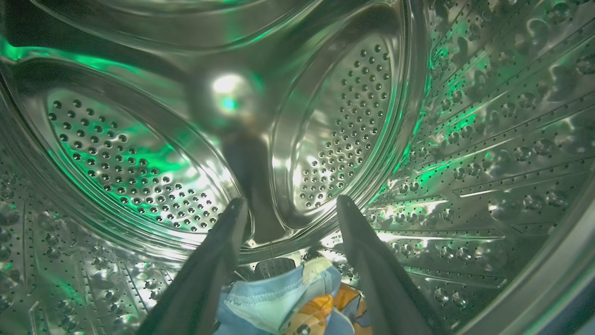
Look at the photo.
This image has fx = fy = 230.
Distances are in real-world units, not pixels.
Operator: distance from point (407, 255) to point (425, 133)? Round it.
Robot: 0.16 m
Operator: What distance is point (413, 222) from the camera at? Round it.
Robot: 0.28 m
Operator: How far apart are point (414, 118) and point (413, 222) in real space, point to point? Round it.
Robot: 0.14 m
Operator: Say the depth of point (407, 255). Round it.
Robot: 0.27 m
